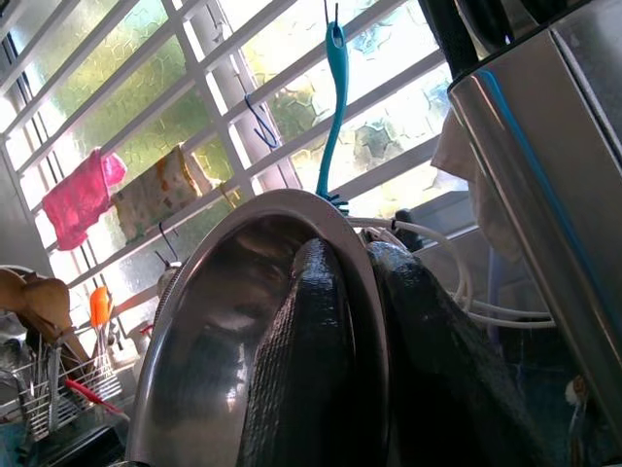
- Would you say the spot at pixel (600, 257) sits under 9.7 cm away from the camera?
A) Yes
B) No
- B
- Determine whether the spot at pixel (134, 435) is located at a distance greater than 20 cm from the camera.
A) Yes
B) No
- B
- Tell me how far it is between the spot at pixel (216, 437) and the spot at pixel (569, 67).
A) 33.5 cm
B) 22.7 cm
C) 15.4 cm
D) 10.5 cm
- B
